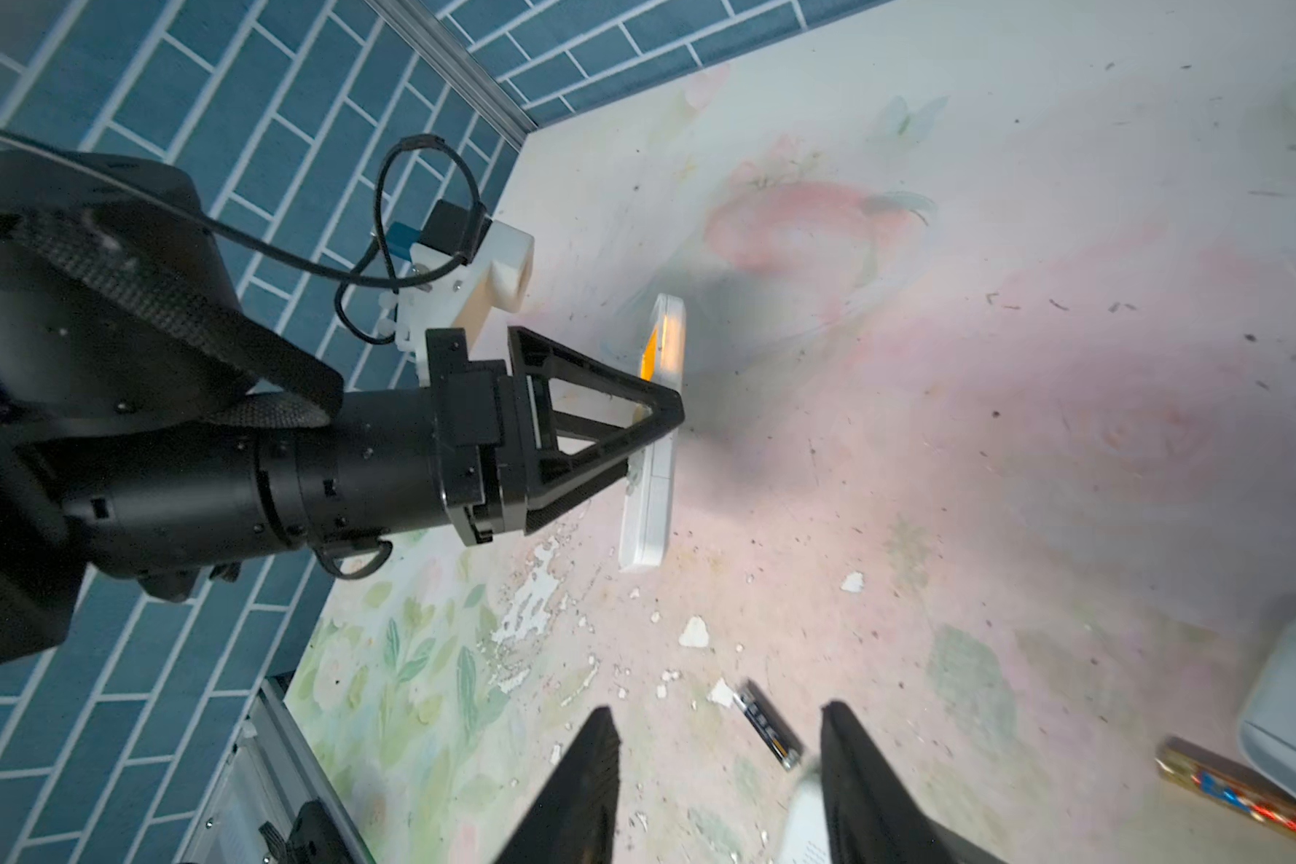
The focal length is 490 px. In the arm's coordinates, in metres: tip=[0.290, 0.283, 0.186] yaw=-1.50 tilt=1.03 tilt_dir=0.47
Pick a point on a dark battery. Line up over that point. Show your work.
Dark battery: pixel (765, 720)
Spot straight below the gripper: (913, 709)
Error right in the image ≈ -0.071 m
Error up in the image ≈ -0.004 m
Image right, in the arm's axes = (cos(yaw), sin(yaw)) = (cos(-1.50), sin(-1.50)) = (0.071, -0.997)
Image up, in the arm's axes = (-sin(yaw), cos(yaw)) = (0.997, 0.071)
Move = error right × image right + error up × image up = -0.071 × (0.071, -0.997) + (-0.004) × (0.997, 0.071) = (-0.009, 0.071) m
Target = tip + move = (0.290, 0.283) + (-0.009, 0.071) = (0.281, 0.354) m
Length of the move = √((-0.009)² + 0.071²) = 0.072 m
Lined up to begin with (within 0.02 m)? 0.072 ≥ 0.02, so no
